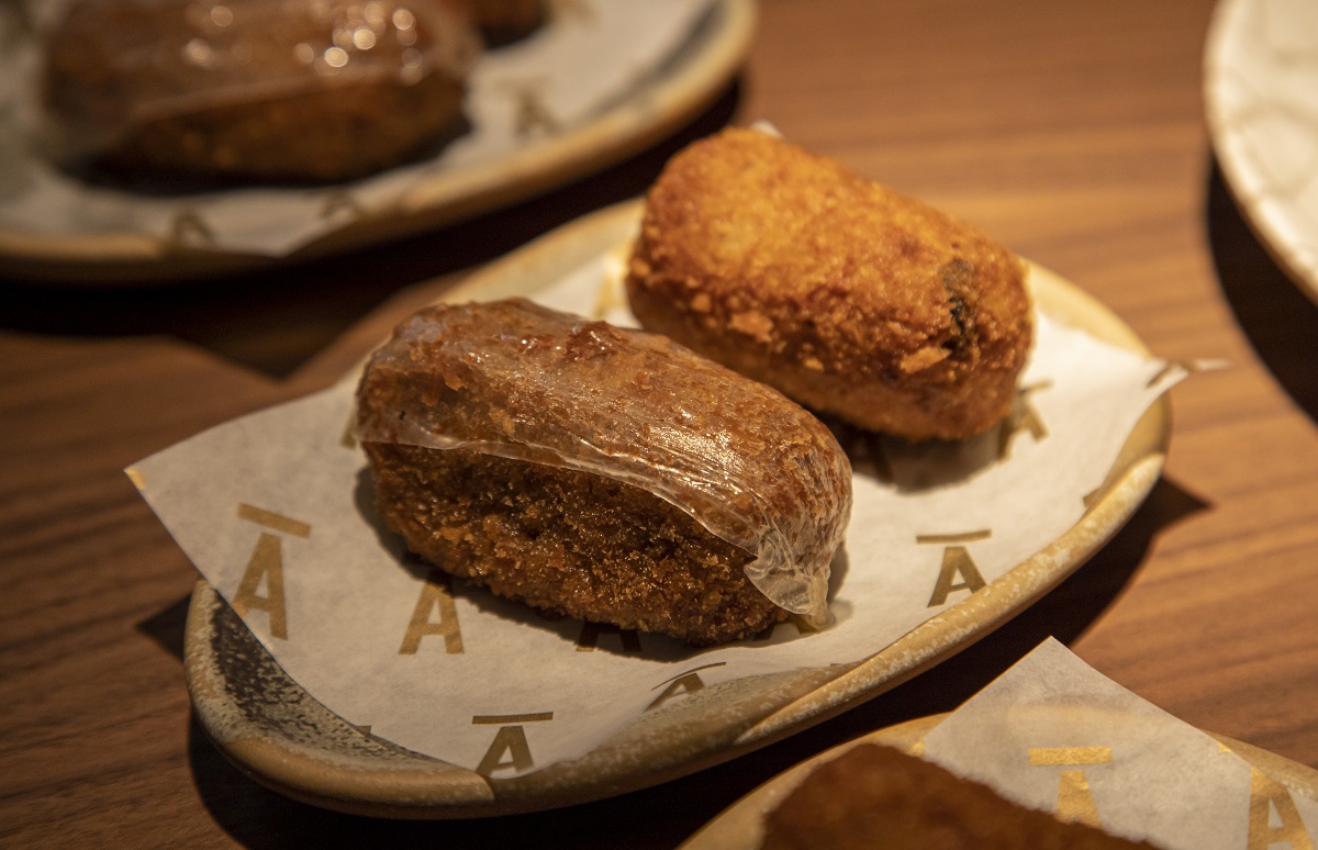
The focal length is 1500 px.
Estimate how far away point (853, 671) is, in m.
0.202
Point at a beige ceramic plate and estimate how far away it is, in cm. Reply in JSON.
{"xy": [660, 737], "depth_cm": 19.5}
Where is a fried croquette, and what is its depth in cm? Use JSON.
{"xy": [602, 473], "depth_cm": 21.1}
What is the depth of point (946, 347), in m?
0.236
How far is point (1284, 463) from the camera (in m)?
0.257
